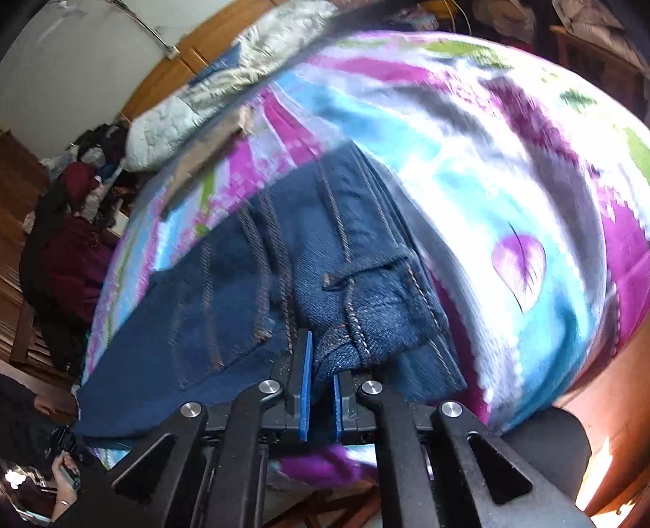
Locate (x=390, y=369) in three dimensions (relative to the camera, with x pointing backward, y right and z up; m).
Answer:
(-0.119, 0.033, -0.053)

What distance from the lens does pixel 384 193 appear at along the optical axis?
0.665 ft

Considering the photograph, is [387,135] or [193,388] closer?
[193,388]

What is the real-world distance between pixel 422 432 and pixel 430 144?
236 mm

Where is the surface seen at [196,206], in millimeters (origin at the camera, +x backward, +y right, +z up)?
(-457, -255, 115)

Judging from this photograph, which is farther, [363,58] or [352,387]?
[363,58]

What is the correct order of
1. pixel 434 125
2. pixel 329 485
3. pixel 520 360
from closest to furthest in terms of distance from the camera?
pixel 520 360, pixel 329 485, pixel 434 125

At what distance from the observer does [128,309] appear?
1.452 ft

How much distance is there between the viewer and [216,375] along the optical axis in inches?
6.85

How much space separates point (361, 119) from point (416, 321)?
275 mm

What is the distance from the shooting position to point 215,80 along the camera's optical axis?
921mm

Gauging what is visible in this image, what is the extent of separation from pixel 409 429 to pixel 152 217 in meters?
0.844

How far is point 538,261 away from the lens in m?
0.119

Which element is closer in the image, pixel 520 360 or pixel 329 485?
pixel 520 360

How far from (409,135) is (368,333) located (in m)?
0.214

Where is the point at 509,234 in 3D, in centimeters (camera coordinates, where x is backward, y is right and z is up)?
(-13.7, 12.1, 2.0)

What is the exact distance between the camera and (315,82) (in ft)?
1.606

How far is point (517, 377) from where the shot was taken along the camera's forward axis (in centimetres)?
10.3

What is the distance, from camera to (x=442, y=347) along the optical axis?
0.117 metres

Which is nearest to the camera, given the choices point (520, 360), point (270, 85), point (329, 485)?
point (520, 360)

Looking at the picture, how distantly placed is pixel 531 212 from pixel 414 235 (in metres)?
0.090

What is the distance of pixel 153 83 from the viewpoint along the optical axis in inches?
42.56

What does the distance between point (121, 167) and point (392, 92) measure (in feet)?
5.211
